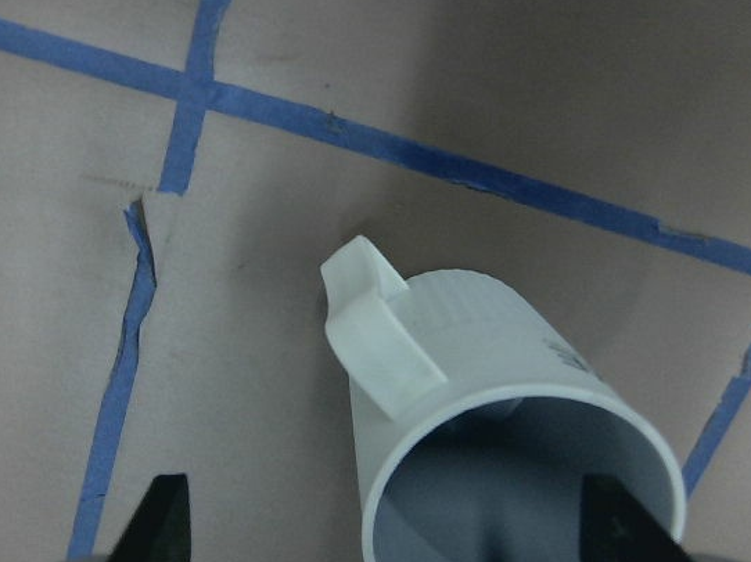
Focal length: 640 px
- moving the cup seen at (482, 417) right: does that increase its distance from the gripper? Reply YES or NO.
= YES.
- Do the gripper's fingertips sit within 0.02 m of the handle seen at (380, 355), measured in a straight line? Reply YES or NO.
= NO.
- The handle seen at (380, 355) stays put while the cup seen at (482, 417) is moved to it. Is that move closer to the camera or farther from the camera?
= closer
